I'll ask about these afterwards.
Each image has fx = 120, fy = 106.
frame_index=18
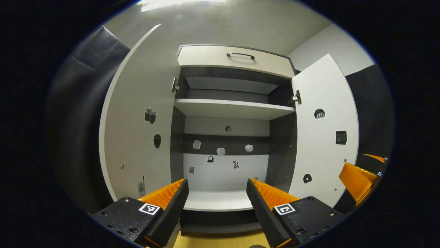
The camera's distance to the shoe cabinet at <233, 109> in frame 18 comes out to 0.447 metres.
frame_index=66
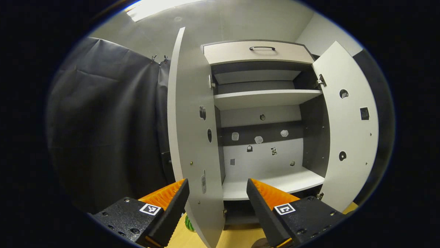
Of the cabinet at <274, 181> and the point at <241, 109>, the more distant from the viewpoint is the point at <241, 109>.
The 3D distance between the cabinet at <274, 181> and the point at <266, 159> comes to 0.178 metres.
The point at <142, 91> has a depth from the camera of 0.592 metres.
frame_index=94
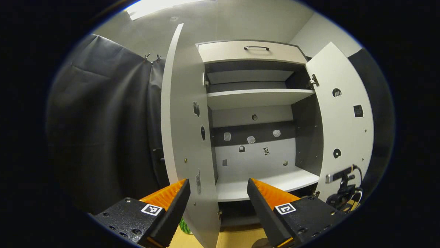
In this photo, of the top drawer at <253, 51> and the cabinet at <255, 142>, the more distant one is the cabinet.
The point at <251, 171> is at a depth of 0.606 metres.
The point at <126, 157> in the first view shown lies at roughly 0.134 metres from the camera.
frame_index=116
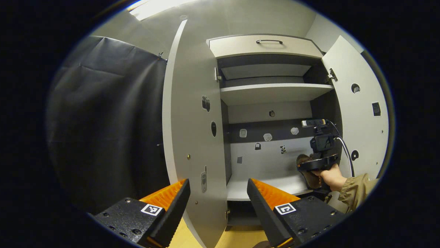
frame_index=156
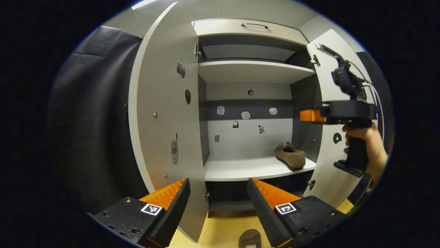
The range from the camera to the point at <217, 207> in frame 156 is 0.391 metres.
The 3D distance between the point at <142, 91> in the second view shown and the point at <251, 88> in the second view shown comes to 0.659 metres.
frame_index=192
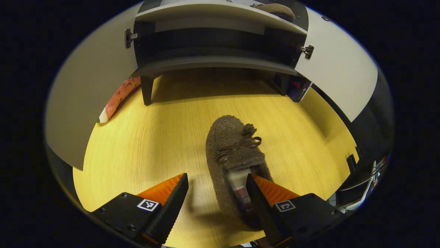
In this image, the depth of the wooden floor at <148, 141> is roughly 0.227 metres.
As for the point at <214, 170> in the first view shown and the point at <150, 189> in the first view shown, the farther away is the point at <214, 170> in the first view shown.
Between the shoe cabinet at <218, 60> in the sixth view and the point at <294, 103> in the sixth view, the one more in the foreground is the shoe cabinet at <218, 60> in the sixth view.
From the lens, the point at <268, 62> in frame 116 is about 0.408 metres away.
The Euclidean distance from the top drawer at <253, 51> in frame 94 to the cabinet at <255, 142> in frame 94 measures 0.510 metres.
